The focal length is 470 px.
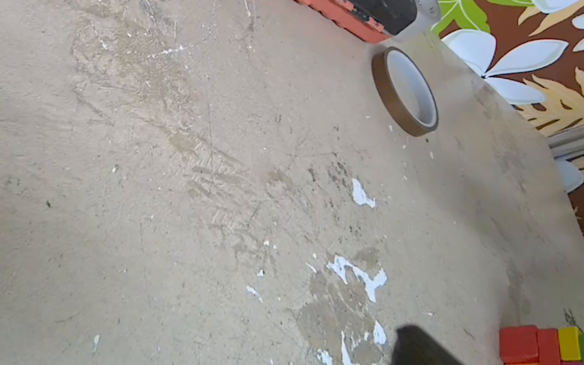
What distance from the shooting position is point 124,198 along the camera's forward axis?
240 mm

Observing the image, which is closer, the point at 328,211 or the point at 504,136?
the point at 328,211

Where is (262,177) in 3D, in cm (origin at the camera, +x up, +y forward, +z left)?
(0.4, 33.1, 2.3)

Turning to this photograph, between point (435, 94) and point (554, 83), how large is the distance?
33.6 centimetres

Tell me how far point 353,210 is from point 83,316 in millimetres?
243

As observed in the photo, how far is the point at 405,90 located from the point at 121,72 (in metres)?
0.370

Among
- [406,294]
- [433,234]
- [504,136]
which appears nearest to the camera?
[406,294]

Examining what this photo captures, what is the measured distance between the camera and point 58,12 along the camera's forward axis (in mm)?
235

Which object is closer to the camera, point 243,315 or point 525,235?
point 243,315

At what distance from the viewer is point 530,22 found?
0.754 m

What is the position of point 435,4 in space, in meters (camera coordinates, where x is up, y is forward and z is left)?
(0.205, 0.605, -0.167)

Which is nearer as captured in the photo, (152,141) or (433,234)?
(152,141)

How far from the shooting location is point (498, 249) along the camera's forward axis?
59.3 cm

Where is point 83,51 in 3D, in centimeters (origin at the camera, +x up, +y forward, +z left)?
(6.8, 24.2, 11.8)

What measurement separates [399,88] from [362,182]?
0.535 feet

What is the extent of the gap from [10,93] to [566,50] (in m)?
0.815

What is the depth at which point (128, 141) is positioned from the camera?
25.2 cm

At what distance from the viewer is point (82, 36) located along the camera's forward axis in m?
0.244

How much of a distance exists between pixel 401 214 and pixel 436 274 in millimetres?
53

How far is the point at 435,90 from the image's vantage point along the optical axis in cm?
63.5

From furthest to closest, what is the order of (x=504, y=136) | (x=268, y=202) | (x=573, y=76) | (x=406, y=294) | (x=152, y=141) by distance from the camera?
(x=573, y=76) > (x=504, y=136) > (x=406, y=294) > (x=268, y=202) > (x=152, y=141)

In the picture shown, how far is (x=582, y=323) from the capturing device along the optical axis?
70.4 cm

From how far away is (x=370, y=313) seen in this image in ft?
1.242
